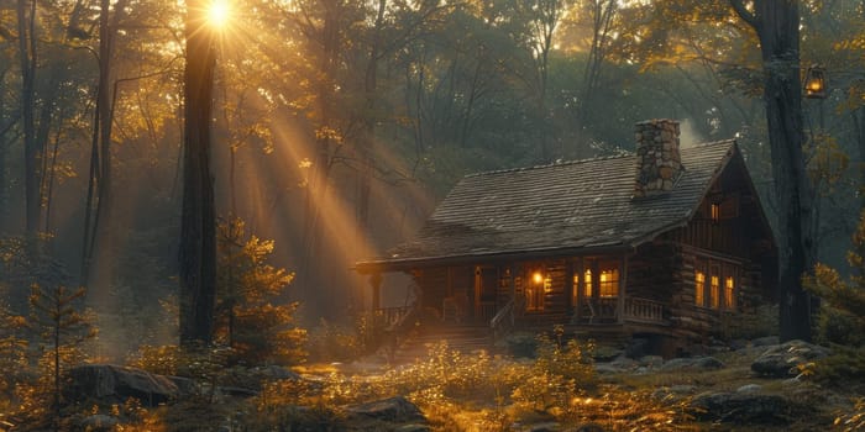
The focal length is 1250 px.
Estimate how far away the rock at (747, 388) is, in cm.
1749.2
